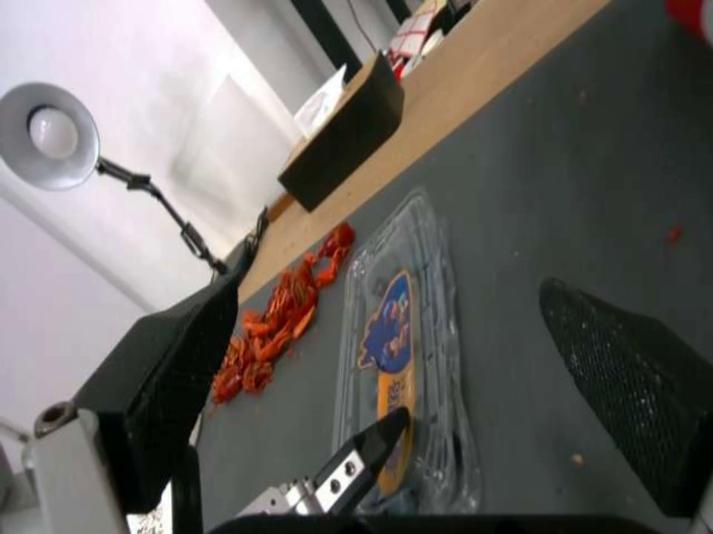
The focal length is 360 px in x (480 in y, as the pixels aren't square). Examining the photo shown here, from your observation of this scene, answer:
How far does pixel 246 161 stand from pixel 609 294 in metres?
0.733

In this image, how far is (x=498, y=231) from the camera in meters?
0.292

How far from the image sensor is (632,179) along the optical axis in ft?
0.744

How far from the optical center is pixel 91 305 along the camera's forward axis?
112.5cm

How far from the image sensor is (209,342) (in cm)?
9.6

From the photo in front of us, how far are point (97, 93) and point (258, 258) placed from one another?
1.525ft

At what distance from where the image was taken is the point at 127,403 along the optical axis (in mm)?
67

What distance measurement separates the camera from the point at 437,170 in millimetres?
413

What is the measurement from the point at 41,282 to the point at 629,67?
54.41 inches

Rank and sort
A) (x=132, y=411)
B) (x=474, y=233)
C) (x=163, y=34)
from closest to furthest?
1. (x=132, y=411)
2. (x=474, y=233)
3. (x=163, y=34)

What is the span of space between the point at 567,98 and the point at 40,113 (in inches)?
27.84

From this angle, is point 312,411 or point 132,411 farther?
point 312,411

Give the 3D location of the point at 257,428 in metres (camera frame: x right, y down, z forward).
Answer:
(-0.116, 0.137, 0.417)

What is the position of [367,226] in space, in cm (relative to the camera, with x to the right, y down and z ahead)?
(1.3, -4.3, 47.1)

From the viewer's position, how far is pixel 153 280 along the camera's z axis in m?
1.170

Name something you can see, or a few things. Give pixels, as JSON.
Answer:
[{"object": "container", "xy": [402, 348]}]

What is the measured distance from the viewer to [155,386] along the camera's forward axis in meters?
0.073

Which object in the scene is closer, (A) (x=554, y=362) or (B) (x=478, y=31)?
(A) (x=554, y=362)
